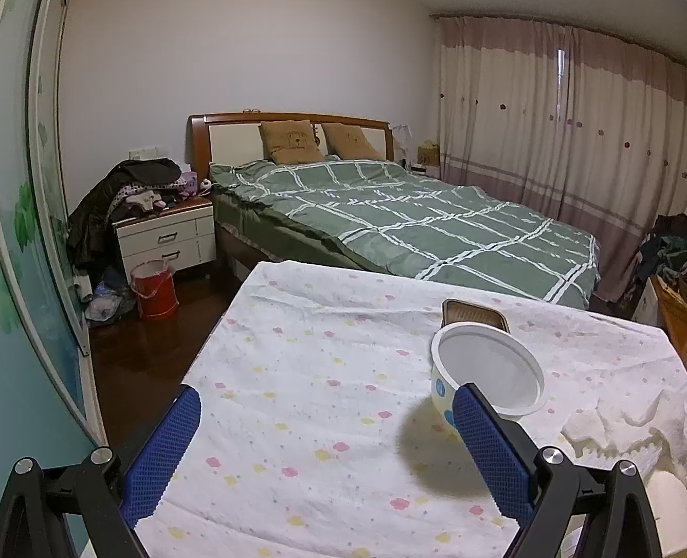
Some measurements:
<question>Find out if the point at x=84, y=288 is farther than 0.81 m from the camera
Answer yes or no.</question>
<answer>Yes.</answer>
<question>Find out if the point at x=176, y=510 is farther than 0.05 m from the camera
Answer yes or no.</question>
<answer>Yes.</answer>
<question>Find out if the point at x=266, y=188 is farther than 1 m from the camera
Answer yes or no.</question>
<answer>Yes.</answer>
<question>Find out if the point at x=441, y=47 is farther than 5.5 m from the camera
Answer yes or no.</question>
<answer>No.</answer>
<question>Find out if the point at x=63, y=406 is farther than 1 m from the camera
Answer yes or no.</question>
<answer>No.</answer>
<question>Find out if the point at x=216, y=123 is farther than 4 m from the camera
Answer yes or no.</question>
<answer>No.</answer>
